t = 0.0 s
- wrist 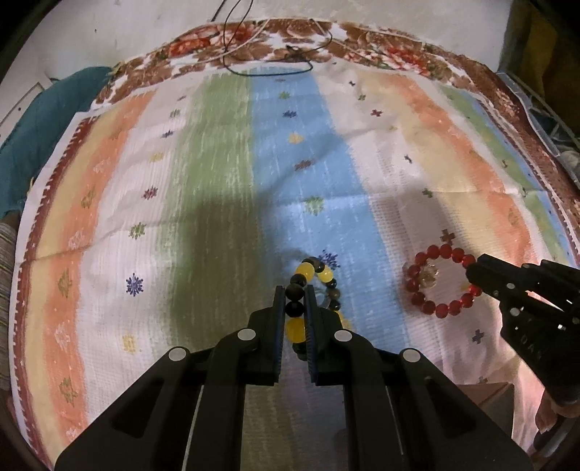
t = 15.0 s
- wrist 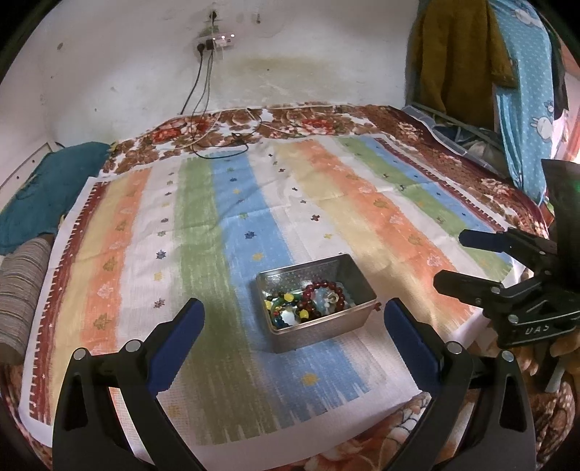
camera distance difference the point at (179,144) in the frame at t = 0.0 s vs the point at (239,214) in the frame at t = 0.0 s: 0.05 m
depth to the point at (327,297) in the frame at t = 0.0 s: 0.17 m
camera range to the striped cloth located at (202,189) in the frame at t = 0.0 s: 0.23 m
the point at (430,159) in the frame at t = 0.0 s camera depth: 0.26 m
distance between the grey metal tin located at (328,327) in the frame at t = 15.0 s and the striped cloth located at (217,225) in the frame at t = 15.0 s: 0.31 m
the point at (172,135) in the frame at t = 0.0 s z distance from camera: 0.27 m
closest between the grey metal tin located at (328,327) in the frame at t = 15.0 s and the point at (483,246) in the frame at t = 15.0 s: the point at (483,246) in the frame at t = 15.0 s
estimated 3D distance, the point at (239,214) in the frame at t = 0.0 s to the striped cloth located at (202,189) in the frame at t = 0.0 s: 0.06 m
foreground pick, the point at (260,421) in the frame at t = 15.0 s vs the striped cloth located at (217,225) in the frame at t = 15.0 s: the point at (260,421) in the frame at t = 15.0 s
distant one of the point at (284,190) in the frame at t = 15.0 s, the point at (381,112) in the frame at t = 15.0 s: the point at (381,112) in the frame at t = 15.0 s
